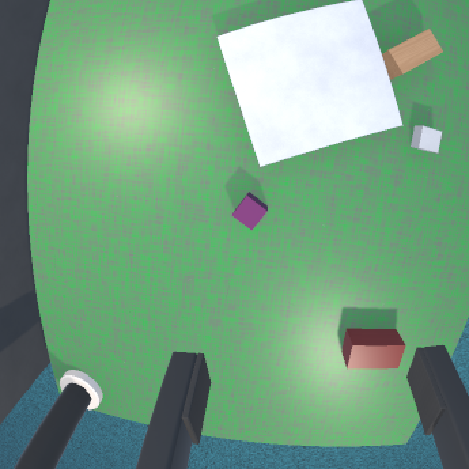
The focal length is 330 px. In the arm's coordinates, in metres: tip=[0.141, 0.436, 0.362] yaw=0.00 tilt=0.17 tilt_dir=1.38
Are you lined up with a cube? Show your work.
Cube: pixel (250, 211)
Spot straight below the gripper: (284, 206)
Error right in the picture ≈ -0.043 m
Error up in the picture ≈ 0.001 m
Picture right, in the arm's axes = (cos(yaw), sin(yaw)) = (cos(0.00), sin(0.00)) = (1.000, 0.000)
Picture up, in the arm's axes = (-sin(yaw), cos(yaw)) = (0.000, 1.000)
Move = error right × picture right + error up × picture up = -0.043 × (1.000, 0.000) + 0.001 × (0.000, 1.000) = (-0.043, 0.001) m
Target = tip + move = (0.141, 0.436) + (-0.043, 0.001) = (0.098, 0.437) m
Length of the move = √((-0.043)² + 0.001²) = 0.043 m
Lined up (within 0.02 m)? 0.043 ≥ 0.02, so no
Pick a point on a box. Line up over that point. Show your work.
Box: pixel (310, 80)
Spot straight below the gripper: (284, 206)
Error right in the picture ≈ 0.030 m
Error up in the picture ≈ 0.158 m
Picture right, in the arm's axes = (cos(yaw), sin(yaw)) = (cos(0.00), sin(0.00)) = (1.000, 0.000)
Picture up, in the arm's axes = (-sin(yaw), cos(yaw)) = (0.000, 1.000)
Move = error right × picture right + error up × picture up = 0.030 × (1.000, 0.000) + 0.158 × (0.000, 1.000) = (0.030, 0.158) m
Target = tip + move = (0.141, 0.436) + (0.030, 0.158) = (0.171, 0.594) m
Length of the move = √(0.030² + 0.158²) = 0.161 m
Lined up already (within 0.02 m)? 0.161 ≥ 0.02, so no
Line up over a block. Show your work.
Block: pixel (426, 139)
Spot straight below the gripper: (284, 206)
Error right in the picture ≈ 0.179 m
Error up in the picture ≈ 0.093 m
Picture right, in the arm's axes = (cos(yaw), sin(yaw)) = (cos(0.00), sin(0.00)) = (1.000, 0.000)
Picture up, in the arm's axes = (-sin(yaw), cos(yaw)) = (0.000, 1.000)
Move = error right × picture right + error up × picture up = 0.179 × (1.000, 0.000) + 0.093 × (0.000, 1.000) = (0.179, 0.093) m
Target = tip + move = (0.141, 0.436) + (0.179, 0.093) = (0.320, 0.529) m
Length of the move = √(0.179² + 0.093²) = 0.202 m
Lined up already (within 0.02 m)? 0.202 ≥ 0.02, so no
